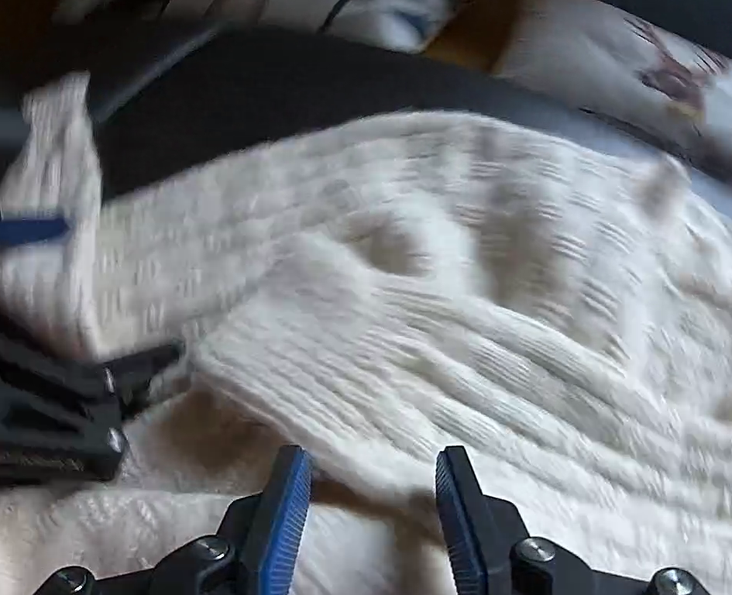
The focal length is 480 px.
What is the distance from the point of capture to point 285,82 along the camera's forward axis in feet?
1.01

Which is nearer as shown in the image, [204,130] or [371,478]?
[371,478]

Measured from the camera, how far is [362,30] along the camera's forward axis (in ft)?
1.89

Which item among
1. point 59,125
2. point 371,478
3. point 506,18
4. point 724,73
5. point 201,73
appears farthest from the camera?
point 506,18

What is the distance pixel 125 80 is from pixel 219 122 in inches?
4.93

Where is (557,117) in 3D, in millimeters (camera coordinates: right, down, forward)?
(129, -125, 291)

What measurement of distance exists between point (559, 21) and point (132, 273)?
63.6 centimetres

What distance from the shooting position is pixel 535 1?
58.8 cm

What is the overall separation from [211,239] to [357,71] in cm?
18.5

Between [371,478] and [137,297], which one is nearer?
[371,478]

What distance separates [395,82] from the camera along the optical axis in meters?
0.31

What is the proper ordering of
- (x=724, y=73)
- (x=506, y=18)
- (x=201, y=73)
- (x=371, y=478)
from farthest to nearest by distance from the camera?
(x=506, y=18), (x=724, y=73), (x=201, y=73), (x=371, y=478)

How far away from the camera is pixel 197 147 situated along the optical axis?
0.27 metres

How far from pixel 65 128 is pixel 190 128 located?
88 millimetres

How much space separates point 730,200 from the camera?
24.2 cm

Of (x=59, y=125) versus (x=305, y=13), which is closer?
(x=59, y=125)

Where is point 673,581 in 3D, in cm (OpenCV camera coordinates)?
(5.2, 4.7, 5.7)

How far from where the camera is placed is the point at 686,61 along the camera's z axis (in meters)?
0.49

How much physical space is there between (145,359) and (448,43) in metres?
0.72

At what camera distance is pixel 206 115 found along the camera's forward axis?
0.942 feet

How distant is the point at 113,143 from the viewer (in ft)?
0.90

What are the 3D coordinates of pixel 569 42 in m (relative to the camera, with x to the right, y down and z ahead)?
(0.269, -0.346, 0.531)

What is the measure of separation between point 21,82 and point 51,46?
74 millimetres
